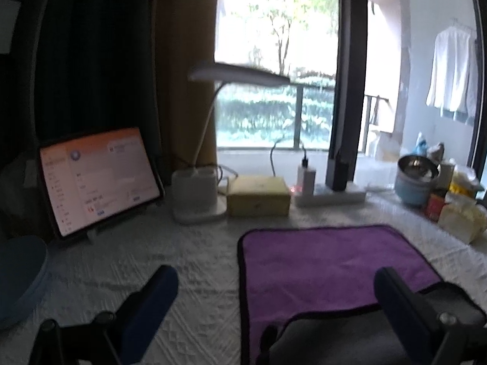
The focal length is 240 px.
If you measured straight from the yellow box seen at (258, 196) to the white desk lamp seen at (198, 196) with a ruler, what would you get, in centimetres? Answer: 11.5 centimetres.
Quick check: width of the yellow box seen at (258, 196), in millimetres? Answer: 118 millimetres.
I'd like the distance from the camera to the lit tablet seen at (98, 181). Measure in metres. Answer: 0.339 metres.
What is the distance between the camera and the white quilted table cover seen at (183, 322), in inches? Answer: 8.4 inches.
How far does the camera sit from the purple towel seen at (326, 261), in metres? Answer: 0.326 metres.
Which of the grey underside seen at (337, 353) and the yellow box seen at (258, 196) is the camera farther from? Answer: The yellow box.
